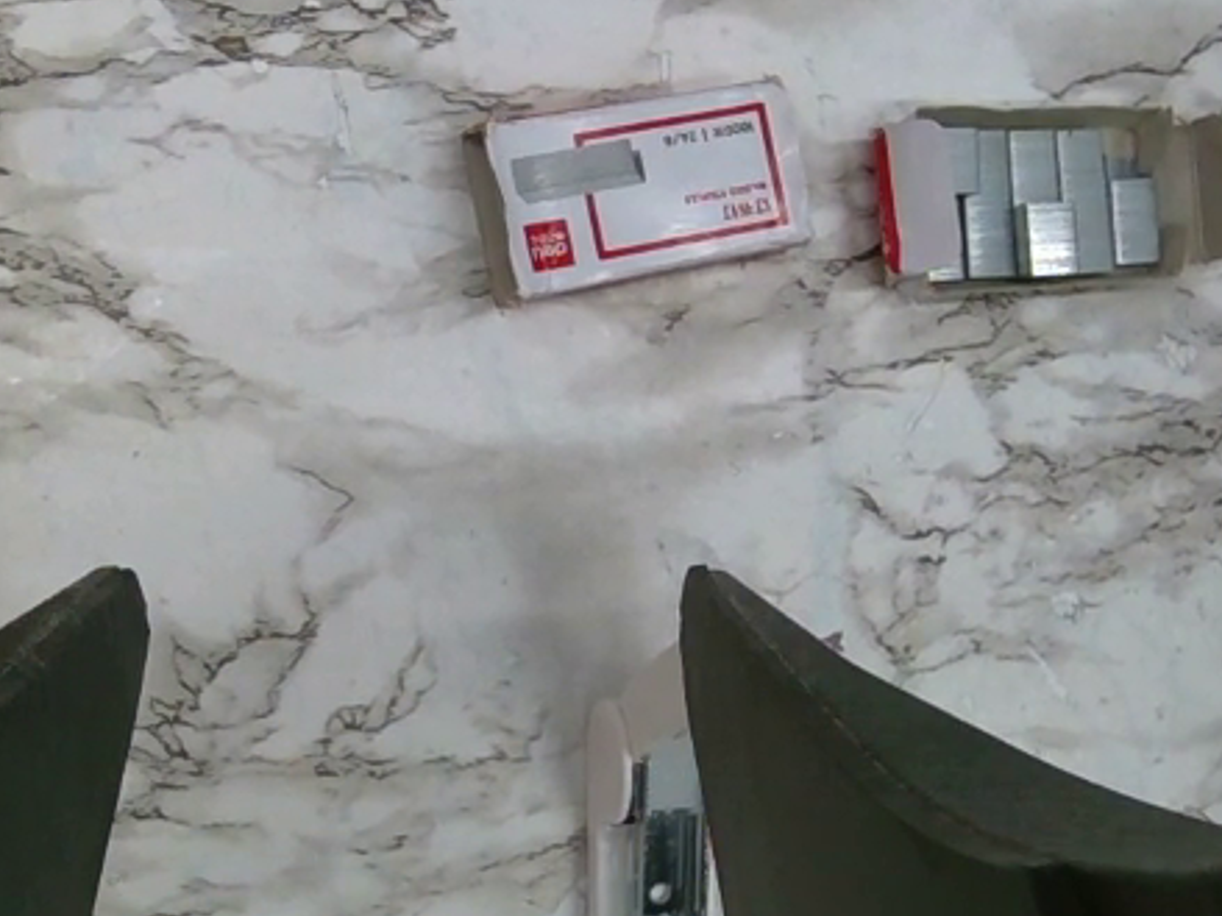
Measured from the camera, the box at <649, 185> is 255 millimetres away.
Judging from the image, the box at <649, 185> is about 70 millimetres long.
Width-wise, the box at <649, 185> comes in at 36 millimetres.
